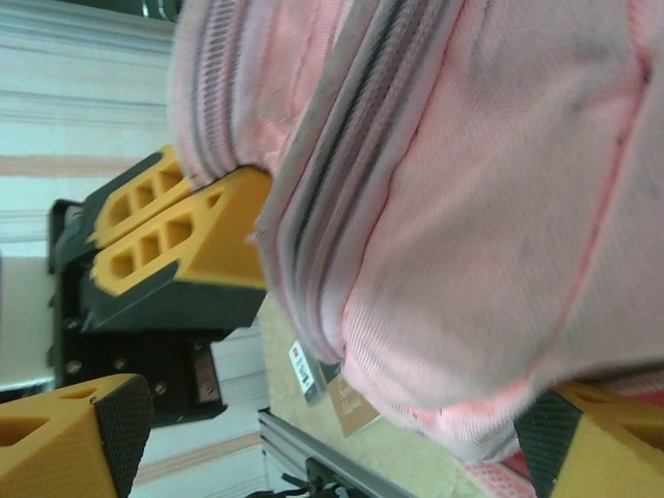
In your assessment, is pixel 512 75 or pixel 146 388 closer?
pixel 512 75

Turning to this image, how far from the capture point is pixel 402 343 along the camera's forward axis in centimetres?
8.9

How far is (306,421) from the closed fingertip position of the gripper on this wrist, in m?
0.551

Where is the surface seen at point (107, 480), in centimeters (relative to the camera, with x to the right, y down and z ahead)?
(-4.4, 4.6, 7.9)

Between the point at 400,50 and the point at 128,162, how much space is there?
0.757m

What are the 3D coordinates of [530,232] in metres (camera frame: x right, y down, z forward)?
(0.035, -0.003, 0.071)

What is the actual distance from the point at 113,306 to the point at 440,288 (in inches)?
3.63

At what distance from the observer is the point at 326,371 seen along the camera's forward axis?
511mm

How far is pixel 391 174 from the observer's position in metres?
0.085

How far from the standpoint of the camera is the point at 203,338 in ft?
0.506

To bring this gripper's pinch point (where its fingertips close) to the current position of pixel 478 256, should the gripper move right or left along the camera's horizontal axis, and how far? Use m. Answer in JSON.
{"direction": "right", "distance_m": 0.027}

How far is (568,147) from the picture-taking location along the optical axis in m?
0.068

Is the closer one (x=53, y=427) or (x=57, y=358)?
(x=53, y=427)

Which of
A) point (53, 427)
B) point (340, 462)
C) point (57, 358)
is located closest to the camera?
point (53, 427)

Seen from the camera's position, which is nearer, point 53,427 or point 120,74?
point 53,427

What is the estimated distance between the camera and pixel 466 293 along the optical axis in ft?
0.259

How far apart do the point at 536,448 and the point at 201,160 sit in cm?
10.4

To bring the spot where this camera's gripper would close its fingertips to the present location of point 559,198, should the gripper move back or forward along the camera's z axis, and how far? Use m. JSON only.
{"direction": "back", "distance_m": 0.025}

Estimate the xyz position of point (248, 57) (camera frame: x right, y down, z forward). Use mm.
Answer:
(-20, -44, 93)

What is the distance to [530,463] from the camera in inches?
3.47

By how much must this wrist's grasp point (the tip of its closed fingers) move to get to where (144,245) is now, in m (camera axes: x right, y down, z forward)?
(-0.057, -0.036, 0.026)

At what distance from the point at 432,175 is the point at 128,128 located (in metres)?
0.780

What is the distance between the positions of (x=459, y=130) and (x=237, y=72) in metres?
0.052

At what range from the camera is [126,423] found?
3.33 inches

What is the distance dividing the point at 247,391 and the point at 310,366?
28.6 cm

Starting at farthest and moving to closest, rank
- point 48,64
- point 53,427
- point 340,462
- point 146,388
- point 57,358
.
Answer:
point 48,64
point 340,462
point 57,358
point 146,388
point 53,427

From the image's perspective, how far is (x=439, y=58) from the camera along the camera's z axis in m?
0.076
